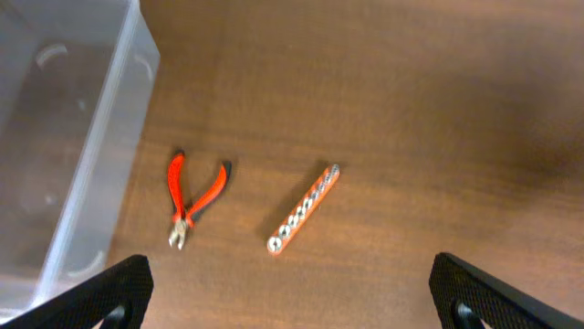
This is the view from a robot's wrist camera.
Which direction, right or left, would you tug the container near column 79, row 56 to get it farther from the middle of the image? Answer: Left.
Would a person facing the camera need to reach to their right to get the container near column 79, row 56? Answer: Yes.
